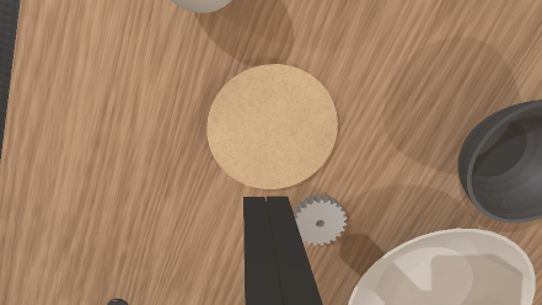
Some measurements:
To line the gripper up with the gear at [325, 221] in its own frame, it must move six centimetres down.
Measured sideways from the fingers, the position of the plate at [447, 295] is eighteen centimetres to the right.
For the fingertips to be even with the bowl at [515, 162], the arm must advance nine centimetres.
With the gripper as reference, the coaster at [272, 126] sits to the right.
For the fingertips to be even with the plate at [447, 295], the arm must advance nine centimetres.
